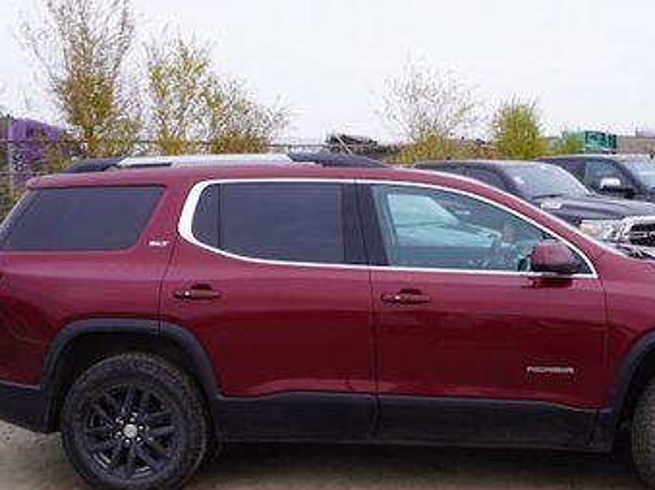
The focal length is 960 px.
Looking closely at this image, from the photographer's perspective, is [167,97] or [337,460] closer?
[337,460]

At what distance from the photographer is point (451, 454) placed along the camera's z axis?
5.67 meters

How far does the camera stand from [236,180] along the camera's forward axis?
17.1ft

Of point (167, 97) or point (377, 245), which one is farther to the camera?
point (167, 97)

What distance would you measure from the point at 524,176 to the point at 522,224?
269 inches

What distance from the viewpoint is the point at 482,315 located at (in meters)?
4.74

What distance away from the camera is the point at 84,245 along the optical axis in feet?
17.0

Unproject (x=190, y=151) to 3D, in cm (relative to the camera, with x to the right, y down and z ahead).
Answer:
(-209, -143, 1479)

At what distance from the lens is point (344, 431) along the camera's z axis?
4.93m

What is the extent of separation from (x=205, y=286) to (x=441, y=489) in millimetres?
1649

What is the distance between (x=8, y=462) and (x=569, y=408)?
10.9 ft

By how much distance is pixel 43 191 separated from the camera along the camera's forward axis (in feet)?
17.6

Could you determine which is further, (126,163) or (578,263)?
(126,163)

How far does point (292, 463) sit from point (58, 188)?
205cm

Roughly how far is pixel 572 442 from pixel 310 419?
135 cm

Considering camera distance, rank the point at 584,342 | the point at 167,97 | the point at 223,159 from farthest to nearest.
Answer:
the point at 167,97
the point at 223,159
the point at 584,342

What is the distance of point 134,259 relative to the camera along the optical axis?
5064mm

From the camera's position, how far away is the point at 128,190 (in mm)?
5274

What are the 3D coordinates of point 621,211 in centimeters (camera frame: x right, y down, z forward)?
(338, -39, 1098)

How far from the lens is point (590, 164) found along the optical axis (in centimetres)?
1449

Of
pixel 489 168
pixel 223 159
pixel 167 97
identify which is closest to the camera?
pixel 223 159

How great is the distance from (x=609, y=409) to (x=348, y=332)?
4.47 ft

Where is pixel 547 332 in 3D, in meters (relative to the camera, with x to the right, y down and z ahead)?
(1.09, 0.44, 4.72)
